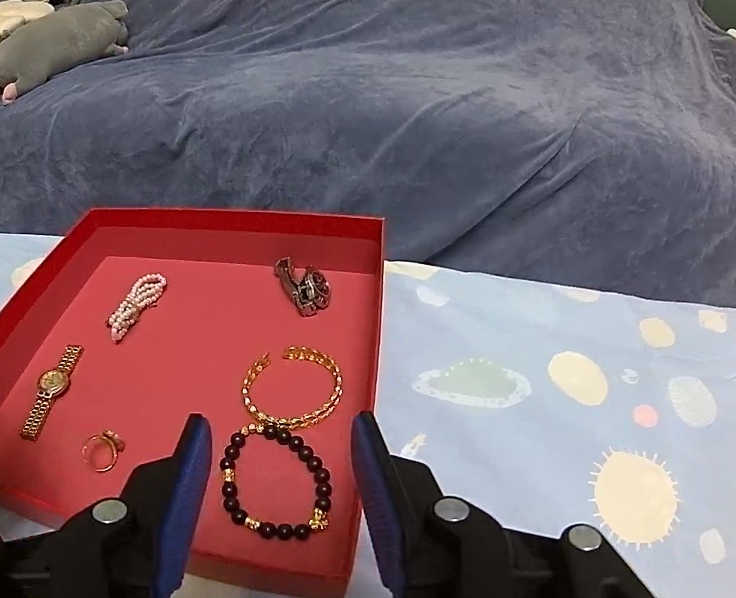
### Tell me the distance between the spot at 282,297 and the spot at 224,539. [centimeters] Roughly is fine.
Approximately 18 centimeters.

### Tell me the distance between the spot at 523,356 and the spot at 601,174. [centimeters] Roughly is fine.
Approximately 58 centimeters.

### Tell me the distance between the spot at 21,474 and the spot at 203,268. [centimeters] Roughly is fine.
Approximately 21 centimeters.

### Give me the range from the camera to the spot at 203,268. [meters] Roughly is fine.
Approximately 0.34 meters.

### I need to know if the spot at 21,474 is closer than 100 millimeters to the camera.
No.

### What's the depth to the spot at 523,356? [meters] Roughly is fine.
Approximately 0.30 meters.

